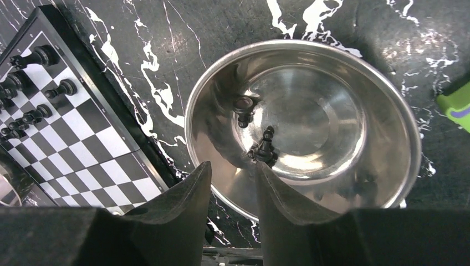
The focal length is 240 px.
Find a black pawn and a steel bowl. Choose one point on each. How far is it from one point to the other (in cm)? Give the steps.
Black pawn: at (67, 88), depth ≈ 21.8 cm
Steel bowl: at (335, 110), depth ≈ 16.1 cm
Gap in the image plane ≈ 22.3 cm
Depth gap = 21.8 − 16.1 = 5.7 cm
Total distance = √(gap in the image plane² + depth gap²) = √(22.3² + 5.7²) = 23.0 cm
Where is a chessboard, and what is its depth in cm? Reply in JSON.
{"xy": [73, 138], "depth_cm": 26.8}
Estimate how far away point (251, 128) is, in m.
0.192
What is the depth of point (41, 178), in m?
0.362
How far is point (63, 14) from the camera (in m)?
0.204
